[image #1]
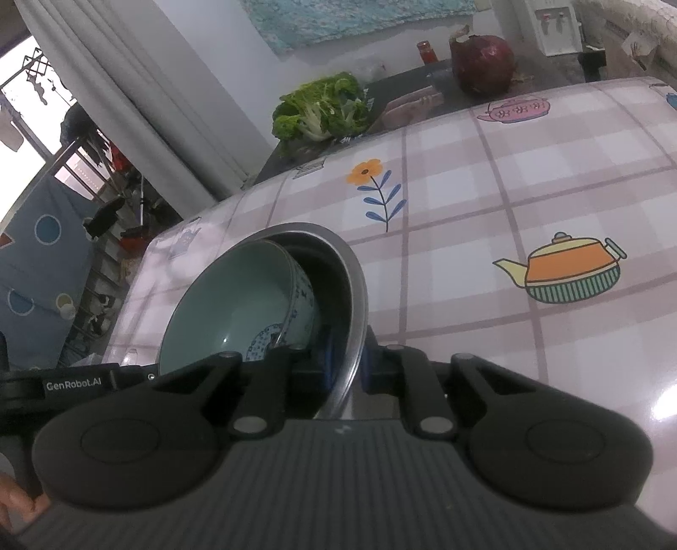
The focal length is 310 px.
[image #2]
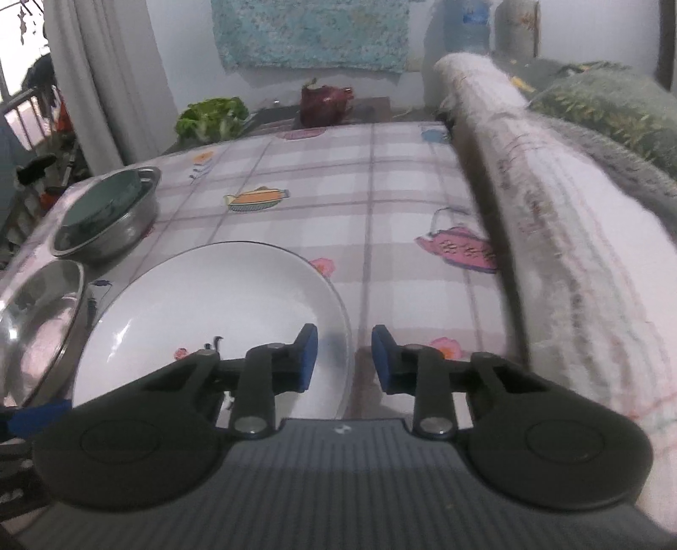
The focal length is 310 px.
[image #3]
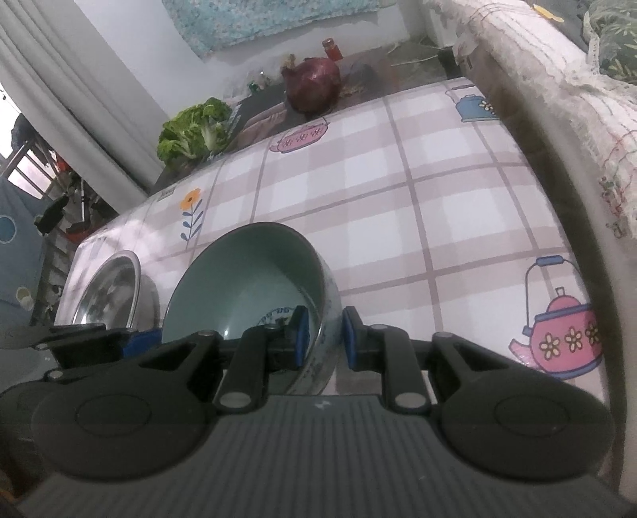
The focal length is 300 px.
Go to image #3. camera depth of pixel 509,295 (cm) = 14
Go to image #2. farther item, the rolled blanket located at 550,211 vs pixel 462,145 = pixel 462,145
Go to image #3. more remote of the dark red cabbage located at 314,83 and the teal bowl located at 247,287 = dark red cabbage
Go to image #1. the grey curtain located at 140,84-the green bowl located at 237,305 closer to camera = green bowl
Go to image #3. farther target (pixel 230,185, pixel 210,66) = pixel 210,66
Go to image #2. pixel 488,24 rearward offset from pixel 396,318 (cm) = 103
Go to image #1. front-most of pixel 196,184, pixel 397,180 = pixel 397,180
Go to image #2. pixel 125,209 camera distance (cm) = 28
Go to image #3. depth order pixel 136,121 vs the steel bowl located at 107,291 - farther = pixel 136,121
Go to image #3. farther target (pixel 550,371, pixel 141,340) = pixel 141,340
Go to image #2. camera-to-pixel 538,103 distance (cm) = 27
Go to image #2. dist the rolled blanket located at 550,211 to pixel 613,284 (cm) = 7
